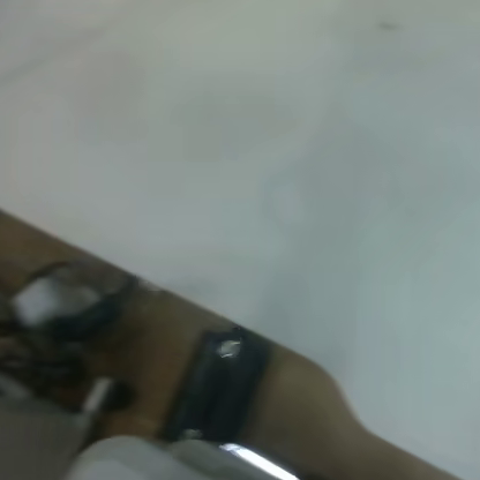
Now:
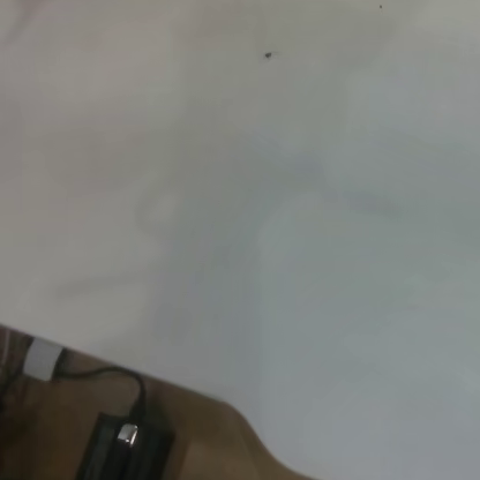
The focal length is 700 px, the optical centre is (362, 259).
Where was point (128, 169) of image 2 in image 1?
[244, 133]
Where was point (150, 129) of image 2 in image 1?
[267, 95]
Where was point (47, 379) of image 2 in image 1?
[158, 289]
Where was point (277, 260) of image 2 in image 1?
[376, 237]
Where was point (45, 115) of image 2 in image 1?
[171, 74]
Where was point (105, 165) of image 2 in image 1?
[223, 128]
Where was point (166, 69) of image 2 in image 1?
[286, 35]
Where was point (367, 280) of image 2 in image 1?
[461, 266]
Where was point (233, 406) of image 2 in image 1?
[325, 372]
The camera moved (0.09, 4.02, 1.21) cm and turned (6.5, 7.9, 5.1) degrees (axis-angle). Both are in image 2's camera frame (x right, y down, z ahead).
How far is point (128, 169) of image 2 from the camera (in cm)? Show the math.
In image 1: (244, 133)
Lens distortion: small
Corrected for the turn = (244, 133) rotated by (-6.5, -7.9, -5.1) degrees = (136, 226)
Parallax in y = 226 - 169 = 57 px
Pixels from centre = 226 - 259 = -33 px
Depth = (focal length * move down - pixels from centre * move ahead) / parallax = (700 * 4.02 - (-33) * 1.21) / 57 = (2814 - (-39.93)) / 57 = 2853.93 / 57 = 50.1 cm
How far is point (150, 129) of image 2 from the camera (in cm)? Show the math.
In image 1: (267, 95)
Lens distortion: small
Corrected for the turn = (267, 95) rotated by (-6.5, -7.9, -5.1) degrees = (158, 187)
Parallax in y = 187 - 129 = 58 px
Pixels from centre = 187 - 259 = -72 px
Depth = (focal length * move down - pixels from centre * move ahead) / parallax = (700 * 4.02 - (-72) * 1.21) / 58 = (2814 - (-87.12)) / 58 = 2901.12 / 58 = 50.0 cm
